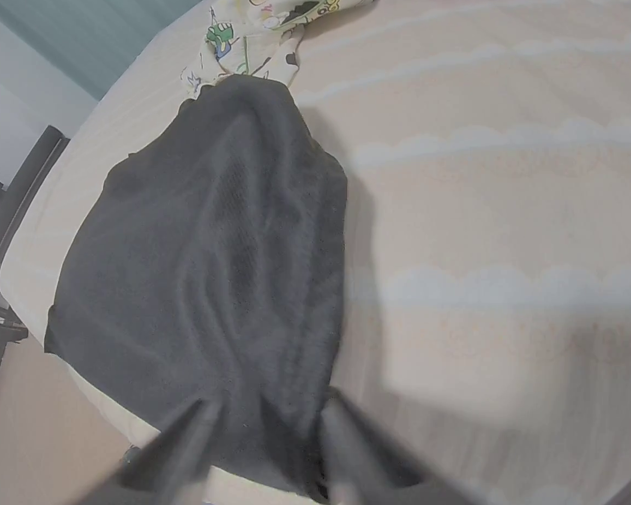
Q1. please estimate depth for the spot at (x=290, y=211)
A rough figure will do. Use a full sentence.
A1. The spot at (x=290, y=211) is at a depth of 14 centimeters.

Q2. Need to know the nearer one: the spot at (x=298, y=49) or the spot at (x=98, y=360). Use a full sentence.
A2. Of the spot at (x=298, y=49) and the spot at (x=98, y=360), the camera is closer to the spot at (x=98, y=360).

Q3. Distance of the spot at (x=97, y=97) relative to the spot at (x=290, y=211)? A rough figure will do. Use a full sentence.
A3. The straight-line distance between the spot at (x=290, y=211) and the spot at (x=97, y=97) is 290 centimeters.

